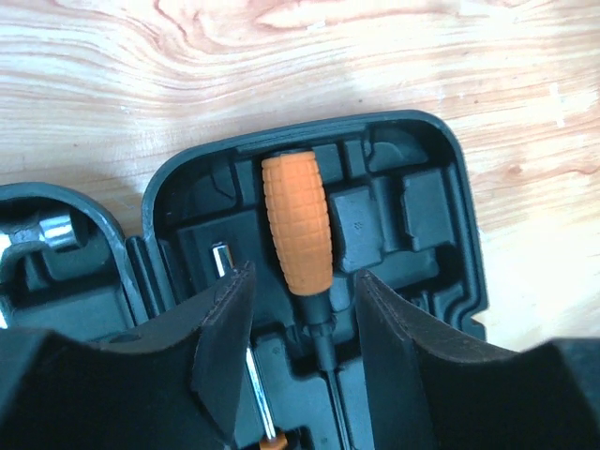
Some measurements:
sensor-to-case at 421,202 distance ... 17 cm.
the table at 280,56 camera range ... 17 cm.
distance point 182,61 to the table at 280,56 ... 4 cm.
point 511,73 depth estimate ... 21 cm.
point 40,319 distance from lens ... 14 cm.
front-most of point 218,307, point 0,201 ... Point 218,307.
